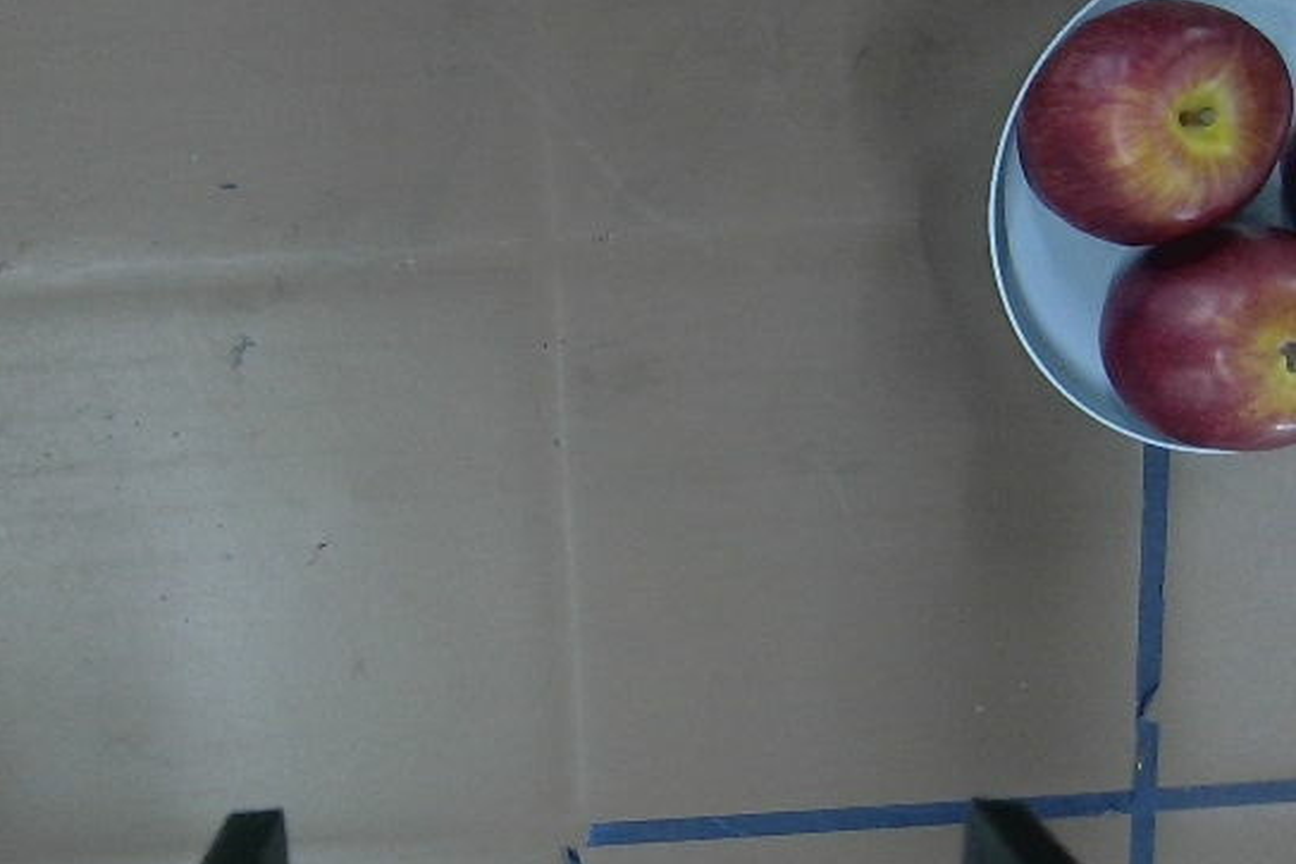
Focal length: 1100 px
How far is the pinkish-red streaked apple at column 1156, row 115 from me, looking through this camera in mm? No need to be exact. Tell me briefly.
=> 340 millimetres.
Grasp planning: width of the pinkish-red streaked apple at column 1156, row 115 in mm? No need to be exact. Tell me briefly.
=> 75 millimetres
